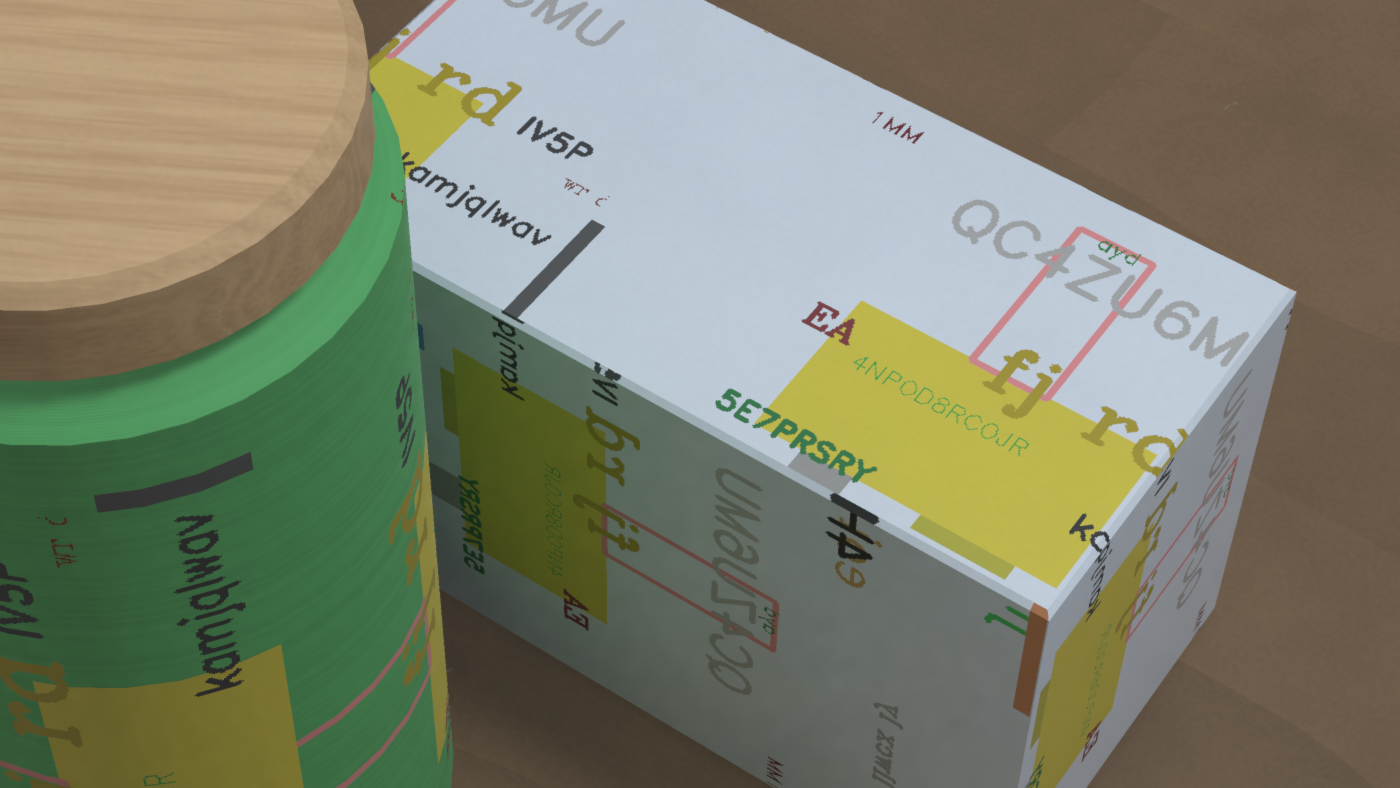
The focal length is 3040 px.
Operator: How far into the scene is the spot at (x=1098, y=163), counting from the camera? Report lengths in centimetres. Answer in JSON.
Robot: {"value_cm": 51.2}
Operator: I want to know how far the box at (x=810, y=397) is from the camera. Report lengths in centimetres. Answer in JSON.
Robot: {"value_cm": 38.5}
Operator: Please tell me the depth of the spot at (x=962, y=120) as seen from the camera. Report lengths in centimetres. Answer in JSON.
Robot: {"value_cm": 51.8}
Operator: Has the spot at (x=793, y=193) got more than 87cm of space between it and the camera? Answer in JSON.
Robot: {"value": false}
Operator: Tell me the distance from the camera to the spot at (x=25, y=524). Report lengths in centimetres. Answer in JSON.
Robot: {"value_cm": 32.3}
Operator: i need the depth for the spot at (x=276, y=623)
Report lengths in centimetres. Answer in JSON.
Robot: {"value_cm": 34.8}
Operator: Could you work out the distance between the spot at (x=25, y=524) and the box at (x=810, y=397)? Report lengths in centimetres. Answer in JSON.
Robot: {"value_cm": 10.6}
